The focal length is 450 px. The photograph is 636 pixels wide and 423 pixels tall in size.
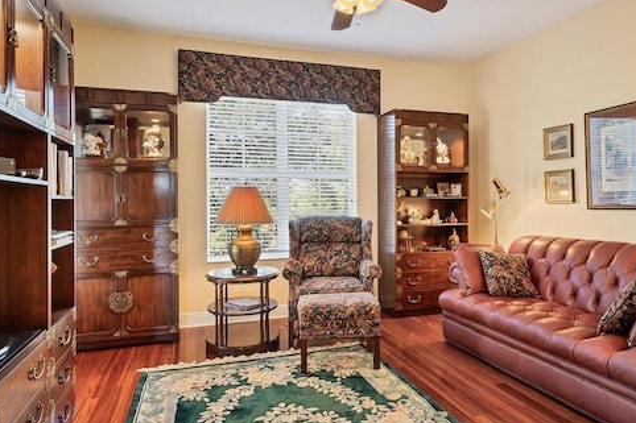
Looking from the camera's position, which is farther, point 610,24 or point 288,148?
point 288,148

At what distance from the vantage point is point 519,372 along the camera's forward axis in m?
2.85

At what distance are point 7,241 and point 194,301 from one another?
8.40 ft

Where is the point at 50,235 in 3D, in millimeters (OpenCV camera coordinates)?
(-1242, 110, 2205)

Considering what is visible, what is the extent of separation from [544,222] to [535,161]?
61 cm

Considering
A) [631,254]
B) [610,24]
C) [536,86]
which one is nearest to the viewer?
[631,254]

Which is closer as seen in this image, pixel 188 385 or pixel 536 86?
pixel 188 385

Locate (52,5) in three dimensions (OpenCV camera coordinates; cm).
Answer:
(-134, -104, 237)

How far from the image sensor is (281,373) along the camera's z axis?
10.5 ft

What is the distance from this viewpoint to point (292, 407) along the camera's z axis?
2660mm

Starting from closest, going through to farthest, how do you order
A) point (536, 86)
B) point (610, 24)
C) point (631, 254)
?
point (631, 254) < point (610, 24) < point (536, 86)

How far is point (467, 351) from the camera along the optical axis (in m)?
3.44

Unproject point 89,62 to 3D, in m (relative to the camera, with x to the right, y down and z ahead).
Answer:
(-2.09, -1.37, 4.28)

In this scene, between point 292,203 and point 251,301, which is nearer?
point 251,301

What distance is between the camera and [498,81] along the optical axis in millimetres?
4797

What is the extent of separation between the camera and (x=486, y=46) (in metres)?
4.61

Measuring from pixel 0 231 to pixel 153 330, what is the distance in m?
2.10

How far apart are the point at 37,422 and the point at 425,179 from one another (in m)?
4.18

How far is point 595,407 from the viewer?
90.2 inches

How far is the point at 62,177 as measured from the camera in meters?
2.50

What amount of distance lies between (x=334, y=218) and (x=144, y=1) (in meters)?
2.46

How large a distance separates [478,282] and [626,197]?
4.35ft

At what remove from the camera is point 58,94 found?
8.06ft
